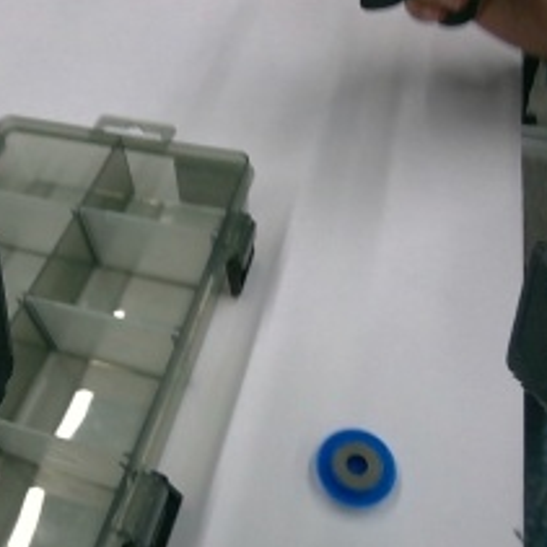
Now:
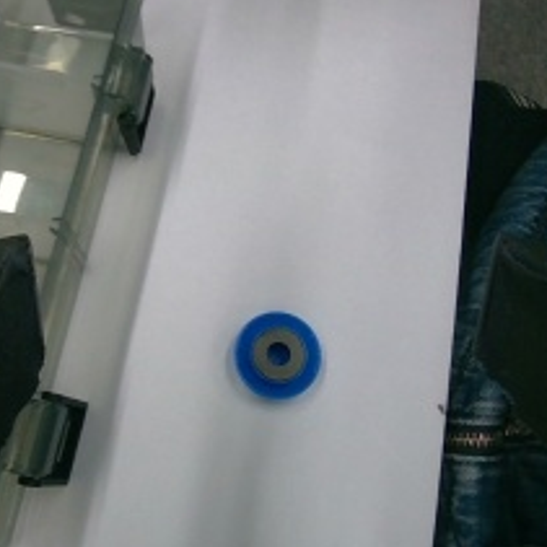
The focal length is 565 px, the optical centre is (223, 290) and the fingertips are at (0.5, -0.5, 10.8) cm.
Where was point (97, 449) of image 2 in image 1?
[188, 540]
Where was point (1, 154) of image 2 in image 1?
[126, 296]
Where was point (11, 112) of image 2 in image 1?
[143, 259]
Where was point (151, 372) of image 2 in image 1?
[240, 474]
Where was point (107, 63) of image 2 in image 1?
[224, 221]
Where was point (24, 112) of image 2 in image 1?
[153, 260]
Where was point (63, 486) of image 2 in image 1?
out of view
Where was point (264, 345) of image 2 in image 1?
[343, 456]
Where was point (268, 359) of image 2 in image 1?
[347, 469]
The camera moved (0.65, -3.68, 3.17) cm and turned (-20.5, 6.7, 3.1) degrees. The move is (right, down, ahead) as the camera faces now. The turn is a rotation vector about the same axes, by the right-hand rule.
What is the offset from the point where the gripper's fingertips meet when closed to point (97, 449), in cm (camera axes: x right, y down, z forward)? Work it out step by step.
Same point in image 1: (188, 540)
Lens distortion: small
Without the rotation = (188, 540) rotated by (20.5, -6.7, -3.1) degrees = (134, 328)
Shift in y = 328 − 449 = -121 px
Pixels from centre = 328 − 290 = 38 px
Depth = (focal length × move down − pixels from centre × move ahead) ÷ shift = (565 × (-3.68) − 38 × 3.17) ÷ (-121) = (-2079.2 − 120.46) ÷ (-121) = -2199.66 ÷ (-121) = 18.2 cm
Right of the camera = (x − centre x) × depth ÷ focal length = (97 − 223) × 18.2 ÷ 565 = -4.1 cm
Down from the camera = (y − centre y) × depth ÷ focal length = (449 − 290) × 18.2 ÷ 565 = 5.1 cm
Offset = (right, down, depth) − fingertips = (-4.1, 5.1, 18.2) − (0.5, -0.5, 10.8) = (-4.6, 5.6, 7.4) cm
Between the fingers? no
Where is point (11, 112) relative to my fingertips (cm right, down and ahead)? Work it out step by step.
Same point in image 1: (143, 259)
Lens distortion: small
Without the rotation = (143, 259) rotated by (20.5, -6.7, -3.1) degrees = (55, 46)
Shift in y = 46 − 112 = -66 px
Pixels from centre = 46 − 290 = -244 px
Depth = (focal length × move down − pixels from centre × move ahead) ÷ shift = (565 × (-3.68) − (-244) × 3.17) ÷ (-66) = (-2079.2 − (-773.48)) ÷ (-66) = -1305.72 ÷ (-66) = 19.8 cm
Right of the camera = (x − centre x) × depth ÷ focal length = (11 − 223) × 19.8 ÷ 565 = -7.4 cm
Down from the camera = (y − centre y) × depth ÷ focal length = (112 − 290) × 19.8 ÷ 565 = -6.2 cm
Offset = (right, down, depth) − fingertips = (-7.4, -6.2, 19.8) − (0.5, -0.5, 10.8) = (-7.9, -5.7, 9.0) cm
Between the fingers? no
